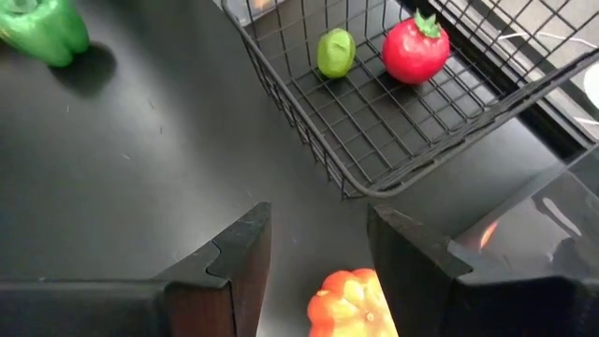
Prompt: If the red tomato located at (416, 51) were knocked straight sideways toward the closer of the photo's left and right edges, which edge would it head for, right or left?
Response: right

Prompt: From the wrist camera's view, on which side of the gripper, right or left, could another object sit without sharing the red tomato located at (416, 51)'s side?
Response: left

